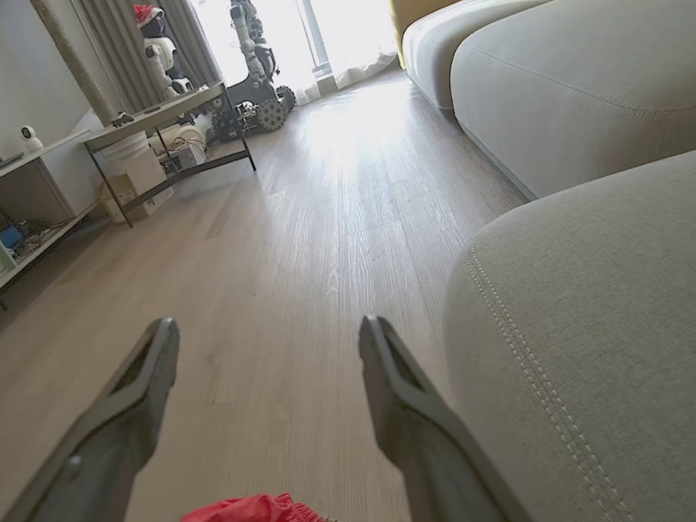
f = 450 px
What is the depth value of point 52,192?
A: 205.5 centimetres
B: 134.1 centimetres

A

What is the depth value of point 691,517?
A: 160.2 centimetres
B: 21.4 centimetres
C: 81.9 centimetres
D: 41.9 centimetres

B

What is the depth value of point 473,391?
A: 38.0 centimetres
B: 72.2 centimetres

A

